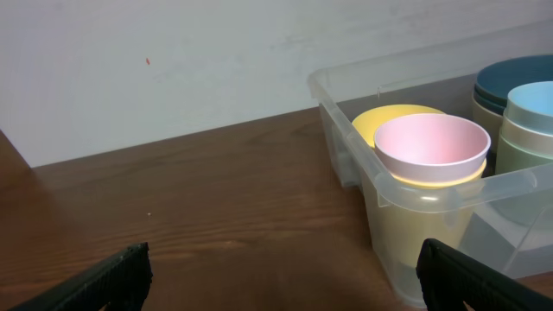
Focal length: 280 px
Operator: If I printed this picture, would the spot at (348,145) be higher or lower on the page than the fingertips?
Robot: higher
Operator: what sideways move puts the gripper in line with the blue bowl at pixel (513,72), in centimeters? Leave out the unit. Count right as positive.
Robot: 29.6
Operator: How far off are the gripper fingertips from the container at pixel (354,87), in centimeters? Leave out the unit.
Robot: 33.2
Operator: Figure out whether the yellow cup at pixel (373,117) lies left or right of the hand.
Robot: right
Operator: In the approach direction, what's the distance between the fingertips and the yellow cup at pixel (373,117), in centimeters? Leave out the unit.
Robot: 30.6
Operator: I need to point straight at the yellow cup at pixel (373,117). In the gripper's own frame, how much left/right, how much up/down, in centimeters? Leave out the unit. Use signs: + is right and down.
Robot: (13.3, 5.3)
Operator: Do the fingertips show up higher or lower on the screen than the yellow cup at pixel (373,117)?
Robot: lower
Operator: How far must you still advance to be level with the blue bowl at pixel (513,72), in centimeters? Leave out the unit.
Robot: 29.0
